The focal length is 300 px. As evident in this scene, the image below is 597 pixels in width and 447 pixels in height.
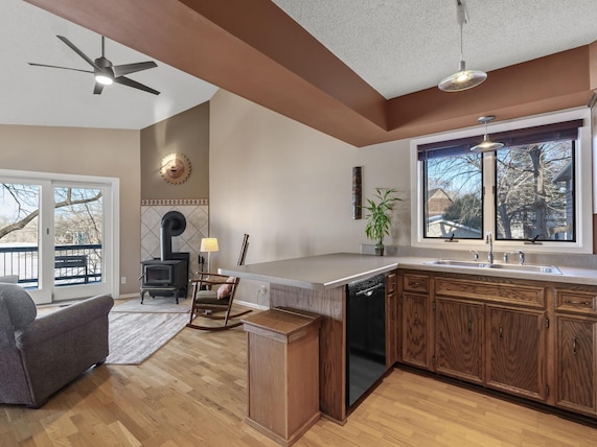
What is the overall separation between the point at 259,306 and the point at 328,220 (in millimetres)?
1766

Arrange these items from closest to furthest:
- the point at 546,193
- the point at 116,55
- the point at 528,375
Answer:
the point at 528,375 → the point at 546,193 → the point at 116,55

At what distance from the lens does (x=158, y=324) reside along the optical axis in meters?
3.78

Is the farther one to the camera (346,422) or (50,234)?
(50,234)

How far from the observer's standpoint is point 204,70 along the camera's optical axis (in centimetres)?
177

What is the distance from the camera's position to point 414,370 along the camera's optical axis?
2.70m

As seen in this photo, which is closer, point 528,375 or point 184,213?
point 528,375

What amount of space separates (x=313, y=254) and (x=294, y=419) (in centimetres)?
239

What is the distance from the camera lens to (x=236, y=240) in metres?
4.97

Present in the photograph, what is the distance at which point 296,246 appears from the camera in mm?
4226

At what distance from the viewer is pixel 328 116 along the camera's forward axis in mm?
2576

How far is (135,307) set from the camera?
4.52m

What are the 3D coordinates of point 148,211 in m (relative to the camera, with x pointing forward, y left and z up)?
(5.30, 2.72, 0.22)

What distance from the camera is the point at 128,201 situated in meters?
5.18

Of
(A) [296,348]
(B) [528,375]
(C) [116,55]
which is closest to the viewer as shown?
(A) [296,348]

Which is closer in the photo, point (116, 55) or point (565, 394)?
point (565, 394)

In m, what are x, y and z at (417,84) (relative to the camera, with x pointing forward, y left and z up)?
(2.76, -1.07, 1.26)

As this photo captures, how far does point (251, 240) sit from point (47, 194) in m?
3.27

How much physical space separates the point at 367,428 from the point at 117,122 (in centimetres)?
547

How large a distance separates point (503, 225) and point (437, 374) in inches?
59.3

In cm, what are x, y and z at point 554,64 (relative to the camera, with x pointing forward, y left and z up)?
(232, -189, 118)

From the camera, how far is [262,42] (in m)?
1.63

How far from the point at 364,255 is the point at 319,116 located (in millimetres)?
1598
